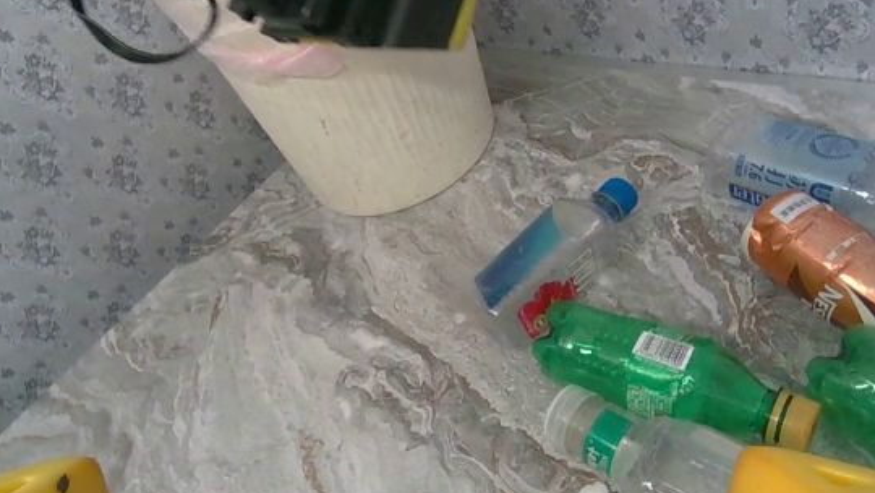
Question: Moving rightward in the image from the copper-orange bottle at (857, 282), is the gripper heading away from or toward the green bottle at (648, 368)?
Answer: Away from.

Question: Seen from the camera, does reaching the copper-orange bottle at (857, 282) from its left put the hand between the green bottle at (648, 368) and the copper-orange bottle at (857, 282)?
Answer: Yes.

